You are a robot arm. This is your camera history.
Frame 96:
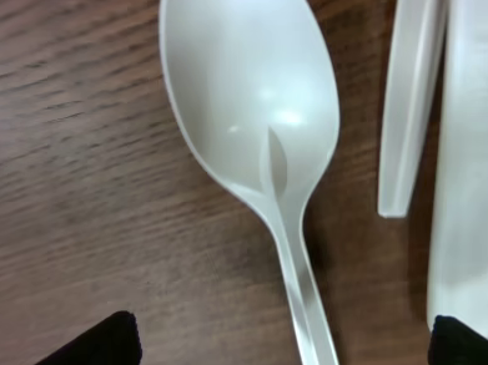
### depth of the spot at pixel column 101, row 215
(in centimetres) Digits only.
12.1

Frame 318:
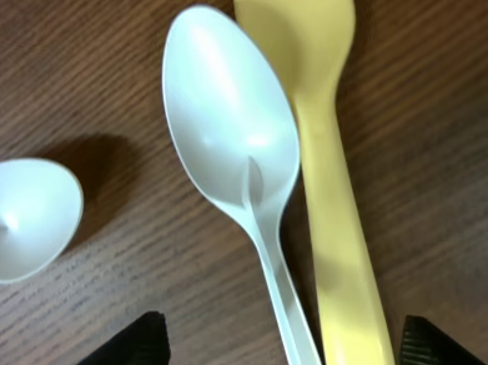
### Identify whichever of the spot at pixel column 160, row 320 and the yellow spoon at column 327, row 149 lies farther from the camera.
yellow spoon at column 327, row 149

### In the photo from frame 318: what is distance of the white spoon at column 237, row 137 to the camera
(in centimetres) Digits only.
12.3

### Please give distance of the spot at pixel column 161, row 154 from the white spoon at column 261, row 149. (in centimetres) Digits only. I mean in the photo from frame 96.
2.9

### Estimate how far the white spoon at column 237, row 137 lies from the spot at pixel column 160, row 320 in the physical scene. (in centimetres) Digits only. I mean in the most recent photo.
5.7

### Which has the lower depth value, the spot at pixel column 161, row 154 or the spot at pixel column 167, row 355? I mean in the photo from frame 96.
spot at pixel column 161, row 154

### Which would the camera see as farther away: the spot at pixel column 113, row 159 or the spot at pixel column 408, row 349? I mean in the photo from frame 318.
spot at pixel column 113, row 159

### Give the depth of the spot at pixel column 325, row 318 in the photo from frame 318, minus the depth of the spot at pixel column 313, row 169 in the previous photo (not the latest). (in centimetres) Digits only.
2.6

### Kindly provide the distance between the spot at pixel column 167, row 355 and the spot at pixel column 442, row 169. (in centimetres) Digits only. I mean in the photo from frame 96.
10.5

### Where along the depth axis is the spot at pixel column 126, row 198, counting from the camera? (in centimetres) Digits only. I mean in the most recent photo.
14.1

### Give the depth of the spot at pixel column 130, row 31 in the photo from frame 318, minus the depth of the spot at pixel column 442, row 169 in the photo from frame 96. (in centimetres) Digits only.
3.7

